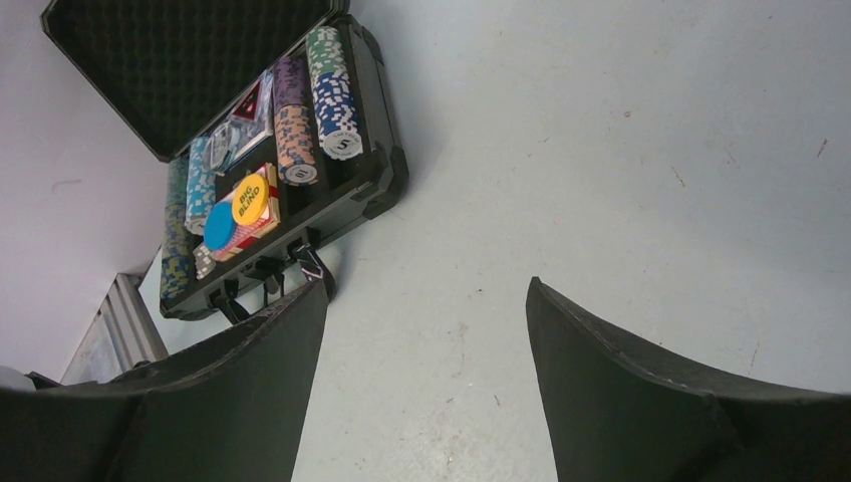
<question>How far must you still advance to be level with the yellow disc located at column 252, row 191? (Unit: cm)</question>
<answer>21.2</answer>
<question>Is the yellow disc located at column 252, row 191 right of the gripper or left of it?</question>
<answer>left</answer>
<question>my fingertips and the blue disc located at column 220, row 228: how far apart? (Unit: cm)</question>
<answer>34.9</answer>
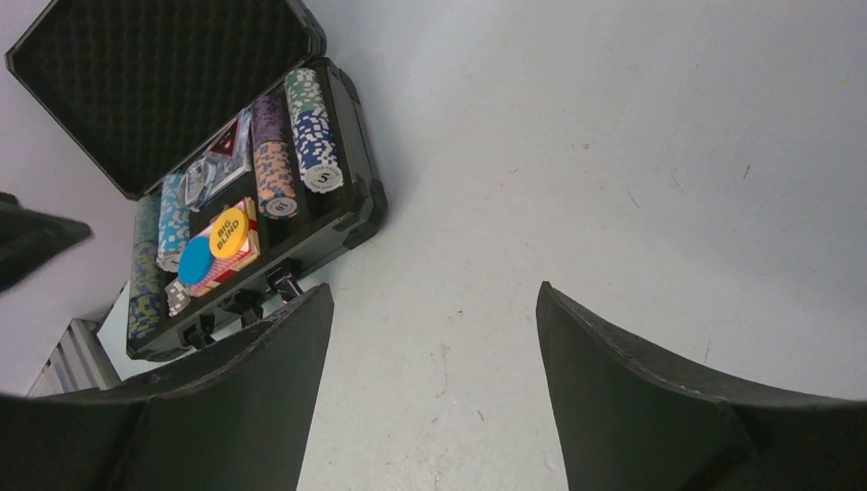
<question>How far must you still advance to be level with the blue disc located at column 196, row 260? (Unit: cm)</question>
<answer>18.0</answer>
<question>Is the yellow disc located at column 230, row 229 right of the gripper or left of it?</question>
<answer>left</answer>
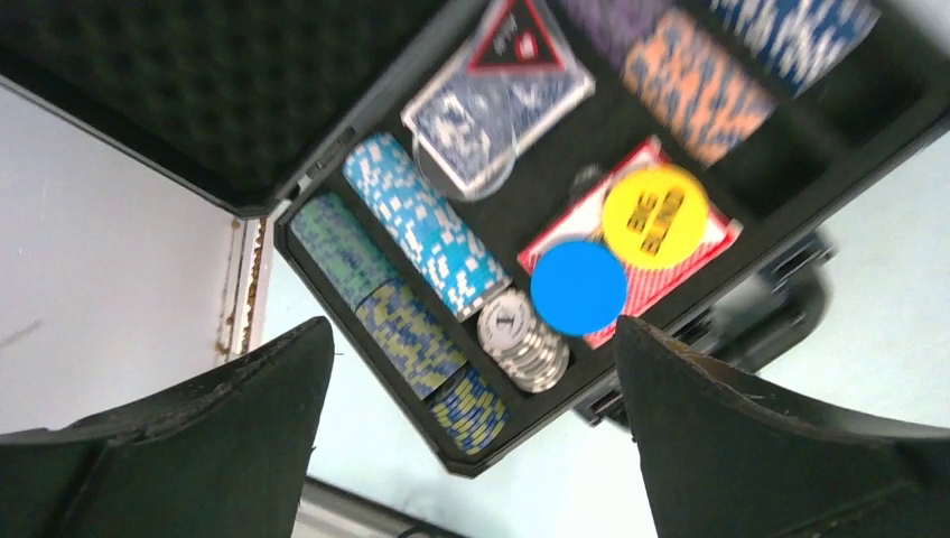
<question>How far must you still advance to be level with the yellow disc? (Unit: cm)</question>
<answer>9.5</answer>
<question>Is the yellow disc right of the gripper or left of it?</question>
<answer>right</answer>
